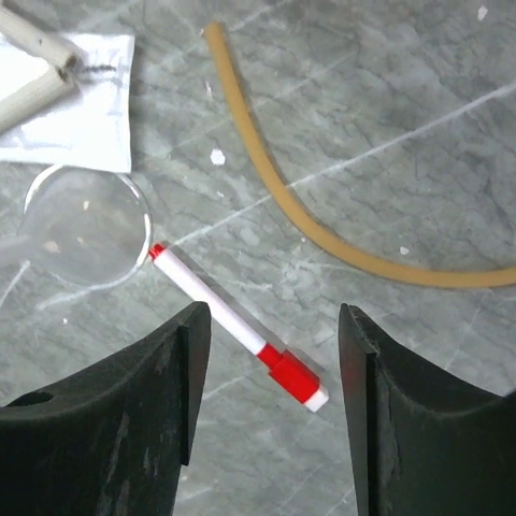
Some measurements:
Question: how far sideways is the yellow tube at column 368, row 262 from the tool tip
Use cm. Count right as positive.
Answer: 4.1

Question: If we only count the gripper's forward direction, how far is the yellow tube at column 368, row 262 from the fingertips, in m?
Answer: 0.058

